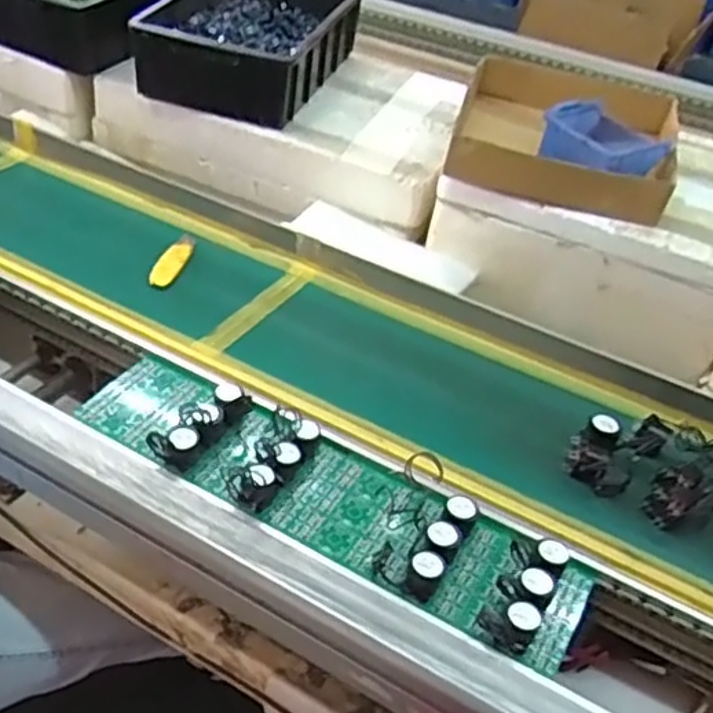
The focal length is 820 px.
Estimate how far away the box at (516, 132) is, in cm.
86.8
